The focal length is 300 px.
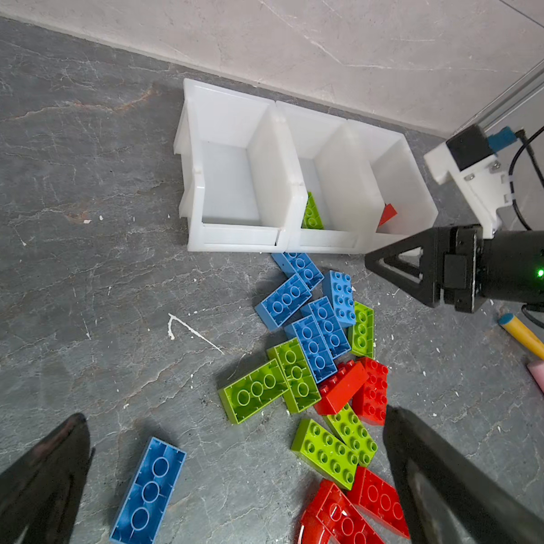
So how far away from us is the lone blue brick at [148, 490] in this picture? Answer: 239 millimeters
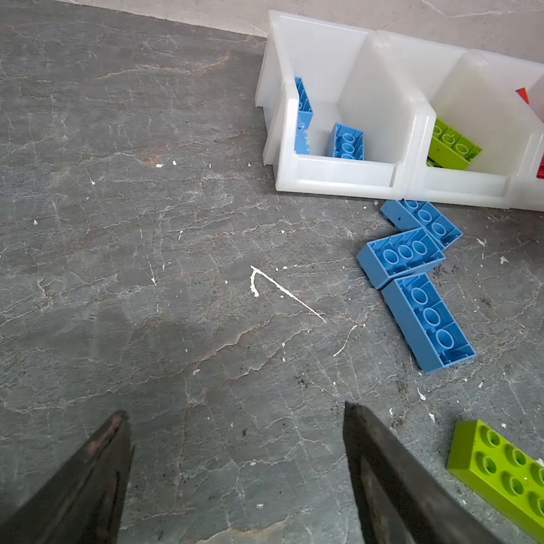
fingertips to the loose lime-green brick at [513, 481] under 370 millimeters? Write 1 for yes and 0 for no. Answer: 1
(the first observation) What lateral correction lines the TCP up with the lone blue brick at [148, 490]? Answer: Left by 72 millimeters
